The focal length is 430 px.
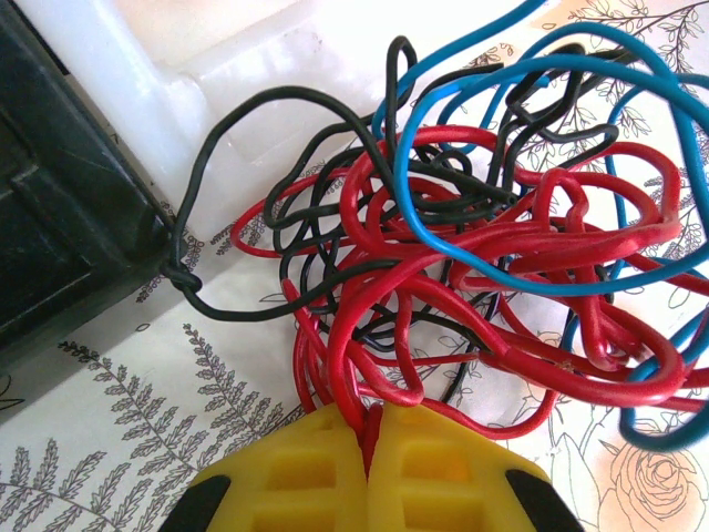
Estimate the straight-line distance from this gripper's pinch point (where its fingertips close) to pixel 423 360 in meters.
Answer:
0.024

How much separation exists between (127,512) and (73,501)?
0.039 feet

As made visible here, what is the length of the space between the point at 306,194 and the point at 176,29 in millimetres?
66

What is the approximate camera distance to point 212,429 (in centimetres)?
10.0

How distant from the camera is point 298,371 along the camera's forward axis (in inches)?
4.09

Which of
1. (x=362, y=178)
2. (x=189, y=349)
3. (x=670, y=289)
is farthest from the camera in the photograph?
(x=670, y=289)

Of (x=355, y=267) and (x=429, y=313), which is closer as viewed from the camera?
(x=355, y=267)

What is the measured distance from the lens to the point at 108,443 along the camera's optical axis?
0.097 metres

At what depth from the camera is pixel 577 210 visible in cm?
8.9

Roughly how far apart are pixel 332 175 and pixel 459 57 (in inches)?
2.76

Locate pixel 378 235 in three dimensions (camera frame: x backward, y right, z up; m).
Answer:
(-0.081, 0.004, 0.006)

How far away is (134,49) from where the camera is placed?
7.4 centimetres

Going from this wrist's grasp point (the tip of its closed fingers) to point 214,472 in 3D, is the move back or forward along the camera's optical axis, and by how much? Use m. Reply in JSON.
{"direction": "back", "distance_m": 0.029}

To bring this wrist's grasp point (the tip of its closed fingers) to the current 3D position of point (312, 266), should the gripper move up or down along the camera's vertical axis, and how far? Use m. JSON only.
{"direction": "up", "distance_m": 0.034}

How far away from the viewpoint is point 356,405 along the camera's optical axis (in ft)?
0.259

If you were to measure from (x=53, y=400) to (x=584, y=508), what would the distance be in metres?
0.130

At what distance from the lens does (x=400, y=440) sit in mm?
73

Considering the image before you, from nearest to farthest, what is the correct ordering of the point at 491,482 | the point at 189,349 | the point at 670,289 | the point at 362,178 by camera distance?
the point at 491,482 < the point at 362,178 < the point at 189,349 < the point at 670,289

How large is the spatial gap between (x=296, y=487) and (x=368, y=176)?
5.6 centimetres

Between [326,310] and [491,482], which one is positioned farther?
[326,310]

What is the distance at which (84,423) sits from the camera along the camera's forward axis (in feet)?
0.319

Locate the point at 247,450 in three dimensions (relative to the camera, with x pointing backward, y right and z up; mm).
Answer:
(-72, -18, -31)

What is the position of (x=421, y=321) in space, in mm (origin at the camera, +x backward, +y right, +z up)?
(-114, 17, -15)

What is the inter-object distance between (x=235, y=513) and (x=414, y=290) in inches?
1.73

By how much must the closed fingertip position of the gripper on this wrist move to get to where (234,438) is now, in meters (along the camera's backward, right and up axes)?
(-0.007, -0.031, -0.006)

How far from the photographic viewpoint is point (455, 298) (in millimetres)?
77
